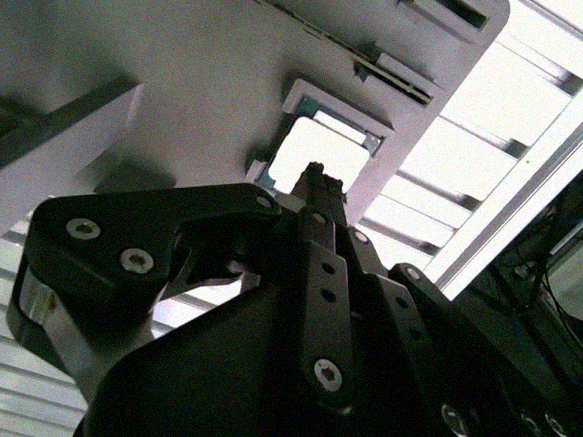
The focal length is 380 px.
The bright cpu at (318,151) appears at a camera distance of 19.2cm.
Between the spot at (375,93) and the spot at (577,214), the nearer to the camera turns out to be the spot at (375,93).
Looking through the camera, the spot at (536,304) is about 103.0cm away.
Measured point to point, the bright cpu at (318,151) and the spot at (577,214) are 128.5cm apart.
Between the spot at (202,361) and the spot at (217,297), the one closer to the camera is the spot at (202,361).
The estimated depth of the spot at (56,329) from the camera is 7.2cm.
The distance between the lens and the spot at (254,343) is 7.1cm.
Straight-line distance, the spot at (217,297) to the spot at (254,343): 21.7cm.
